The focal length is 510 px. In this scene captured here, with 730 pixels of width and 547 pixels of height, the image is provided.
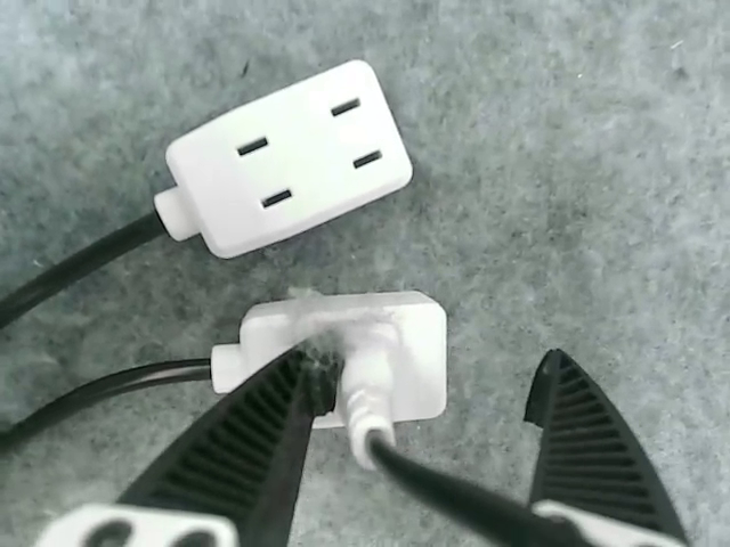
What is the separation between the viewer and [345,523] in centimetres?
14.4

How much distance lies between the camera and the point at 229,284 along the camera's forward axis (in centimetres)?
12.5

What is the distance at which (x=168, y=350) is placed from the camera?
12.5 centimetres

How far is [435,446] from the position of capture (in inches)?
5.71

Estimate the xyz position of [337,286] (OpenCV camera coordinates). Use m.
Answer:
(-0.010, 0.003, 0.131)

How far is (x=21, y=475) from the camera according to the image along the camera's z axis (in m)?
0.126

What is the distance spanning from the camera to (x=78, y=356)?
12.2 centimetres

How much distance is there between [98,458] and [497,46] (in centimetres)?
14.1

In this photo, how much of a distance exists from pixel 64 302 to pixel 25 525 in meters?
0.061

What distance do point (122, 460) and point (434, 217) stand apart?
0.100m

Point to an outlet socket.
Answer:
(411, 325)

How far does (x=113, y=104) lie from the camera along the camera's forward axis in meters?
0.113

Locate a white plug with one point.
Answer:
(365, 382)

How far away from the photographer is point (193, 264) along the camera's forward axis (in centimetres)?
12.2

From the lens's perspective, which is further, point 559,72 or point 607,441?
point 559,72

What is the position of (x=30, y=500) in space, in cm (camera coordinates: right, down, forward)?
(-8.6, 5.7, 12.8)

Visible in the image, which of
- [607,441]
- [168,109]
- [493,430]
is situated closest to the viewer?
[607,441]

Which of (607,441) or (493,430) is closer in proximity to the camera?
(607,441)

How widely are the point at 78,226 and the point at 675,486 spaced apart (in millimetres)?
182
